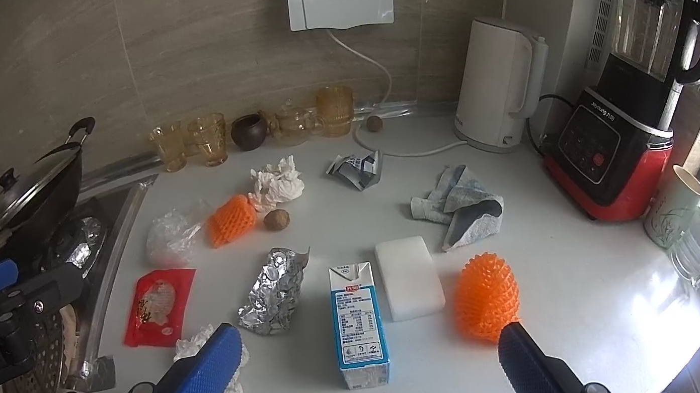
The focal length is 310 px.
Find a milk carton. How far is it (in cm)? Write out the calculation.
Pixel: (358, 325)
Endpoints: (334, 330), (381, 322)
Apparent span = √((381 − 334)² + (330 − 322)²) = 48 px
True span ≈ 4.1 cm
Depth = focal length × true span / apparent span = 310 × 4.1 / 48 = 26.5 cm
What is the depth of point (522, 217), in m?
0.436
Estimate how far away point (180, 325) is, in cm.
31.3
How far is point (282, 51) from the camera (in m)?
0.498
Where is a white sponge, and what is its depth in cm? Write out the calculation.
Pixel: (410, 278)
Endpoints: (383, 285), (437, 270)
Apparent span = √((437 − 383)² + (285 − 270)²) = 56 px
True span ≈ 6.5 cm
Depth = focal length × true span / apparent span = 310 × 6.5 / 56 = 36.0 cm
